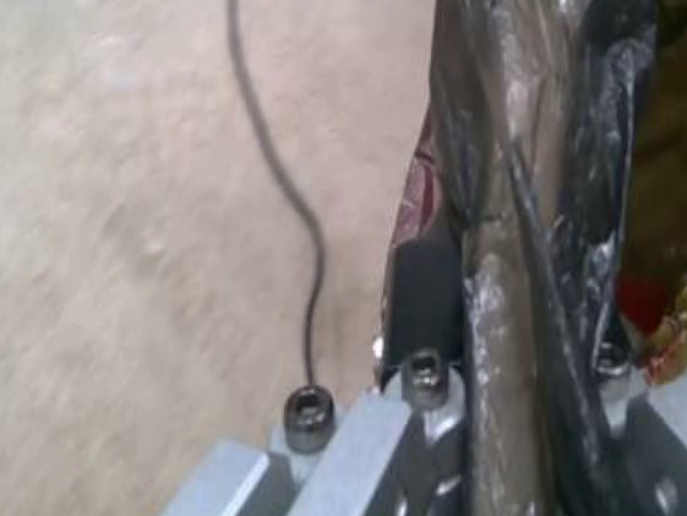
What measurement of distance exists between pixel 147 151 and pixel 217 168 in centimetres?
8.2

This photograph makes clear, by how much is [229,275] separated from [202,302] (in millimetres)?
29

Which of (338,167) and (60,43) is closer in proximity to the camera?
(338,167)

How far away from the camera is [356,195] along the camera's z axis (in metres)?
0.570

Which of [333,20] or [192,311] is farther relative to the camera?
[333,20]

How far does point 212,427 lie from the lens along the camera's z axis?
52.0 cm

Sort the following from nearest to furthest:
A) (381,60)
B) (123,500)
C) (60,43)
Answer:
(123,500) < (381,60) < (60,43)

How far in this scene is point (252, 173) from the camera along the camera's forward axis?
1.982 feet

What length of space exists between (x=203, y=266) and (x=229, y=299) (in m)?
0.040

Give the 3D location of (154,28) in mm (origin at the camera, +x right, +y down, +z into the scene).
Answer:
(-213, -198, 703)

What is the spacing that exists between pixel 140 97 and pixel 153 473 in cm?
31.0

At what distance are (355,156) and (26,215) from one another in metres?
0.334

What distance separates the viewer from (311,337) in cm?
52.9

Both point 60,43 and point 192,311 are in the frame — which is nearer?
point 192,311

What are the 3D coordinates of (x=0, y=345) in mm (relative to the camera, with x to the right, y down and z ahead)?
(-307, 58, 590)

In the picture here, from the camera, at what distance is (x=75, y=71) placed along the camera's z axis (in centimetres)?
70.2

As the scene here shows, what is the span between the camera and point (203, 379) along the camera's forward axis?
1.765 ft

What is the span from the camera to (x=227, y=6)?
2.279ft

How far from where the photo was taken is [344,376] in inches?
20.17

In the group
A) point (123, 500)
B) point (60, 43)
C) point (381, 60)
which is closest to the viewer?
point (123, 500)

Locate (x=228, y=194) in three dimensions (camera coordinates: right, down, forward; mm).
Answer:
(-110, -47, 600)

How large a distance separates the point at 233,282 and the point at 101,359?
124 mm

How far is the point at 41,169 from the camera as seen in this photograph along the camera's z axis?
658 millimetres
